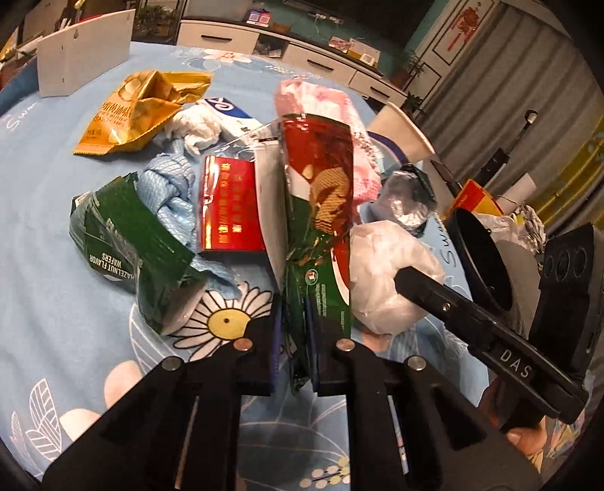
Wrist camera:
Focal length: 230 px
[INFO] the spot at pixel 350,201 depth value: 113 millimeters
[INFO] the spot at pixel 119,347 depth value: 93 millimeters
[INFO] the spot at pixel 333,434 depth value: 108 millimeters
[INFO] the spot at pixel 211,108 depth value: 198 millimeters
